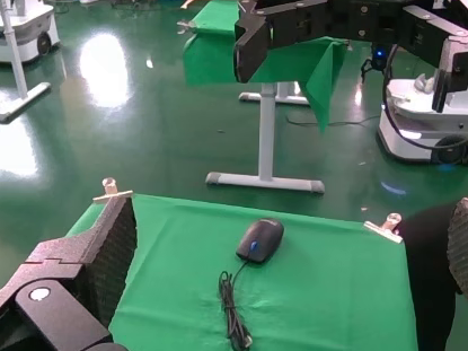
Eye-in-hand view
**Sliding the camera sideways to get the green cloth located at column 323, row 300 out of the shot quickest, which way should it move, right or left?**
left

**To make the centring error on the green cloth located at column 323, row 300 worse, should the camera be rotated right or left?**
left

